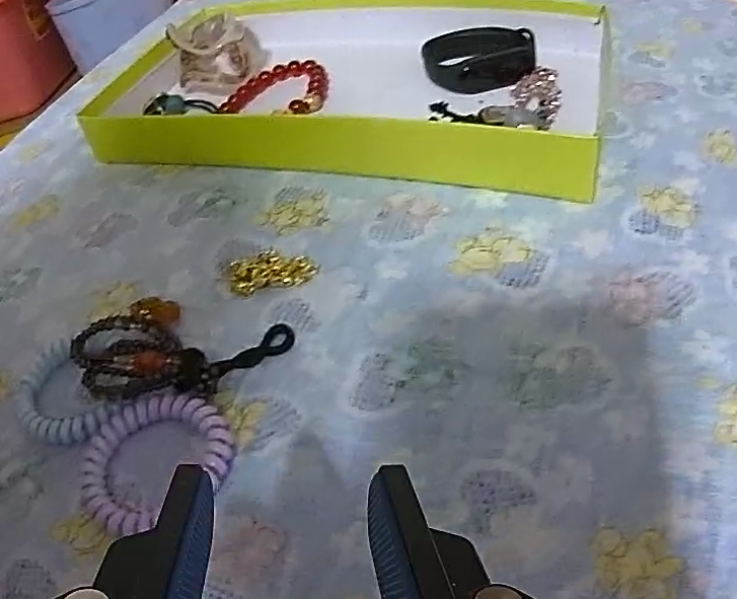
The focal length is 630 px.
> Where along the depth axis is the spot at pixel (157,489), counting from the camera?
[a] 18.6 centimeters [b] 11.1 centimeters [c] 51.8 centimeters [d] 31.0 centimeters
a
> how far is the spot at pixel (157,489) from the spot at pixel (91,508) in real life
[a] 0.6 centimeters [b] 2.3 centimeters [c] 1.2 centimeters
b
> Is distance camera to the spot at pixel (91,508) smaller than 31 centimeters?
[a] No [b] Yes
b
